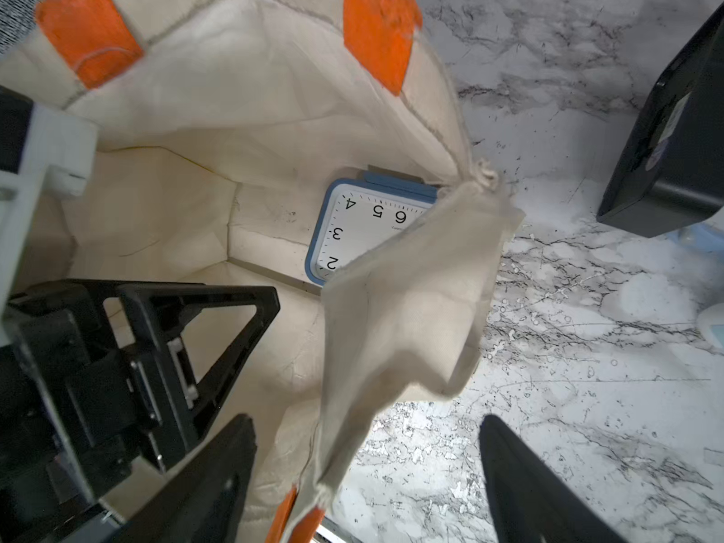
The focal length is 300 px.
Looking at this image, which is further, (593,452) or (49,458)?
(593,452)

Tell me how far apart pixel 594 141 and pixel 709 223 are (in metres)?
0.118

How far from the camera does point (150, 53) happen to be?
0.147m

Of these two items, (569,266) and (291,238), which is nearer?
(569,266)

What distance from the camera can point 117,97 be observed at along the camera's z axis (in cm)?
16.4

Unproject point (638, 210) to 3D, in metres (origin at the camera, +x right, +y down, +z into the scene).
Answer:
(0.217, -0.045, 0.232)

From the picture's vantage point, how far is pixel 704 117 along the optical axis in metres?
0.198

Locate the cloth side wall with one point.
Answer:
(405, 319)

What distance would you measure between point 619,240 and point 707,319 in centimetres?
8.9

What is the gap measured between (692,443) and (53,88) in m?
0.527

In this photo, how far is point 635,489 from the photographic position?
0.283 meters

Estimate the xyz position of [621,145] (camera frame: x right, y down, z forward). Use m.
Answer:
(0.265, -0.120, 0.301)

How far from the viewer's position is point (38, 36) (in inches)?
5.46

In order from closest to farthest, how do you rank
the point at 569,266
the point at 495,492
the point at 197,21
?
1. the point at 495,492
2. the point at 197,21
3. the point at 569,266

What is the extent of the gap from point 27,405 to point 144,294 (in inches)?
2.10

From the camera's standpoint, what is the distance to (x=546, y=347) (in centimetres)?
30.6

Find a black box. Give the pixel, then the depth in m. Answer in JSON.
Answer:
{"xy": [697, 116], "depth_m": 0.199}

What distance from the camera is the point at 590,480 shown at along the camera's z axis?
0.291 meters

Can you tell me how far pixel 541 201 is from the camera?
316 millimetres
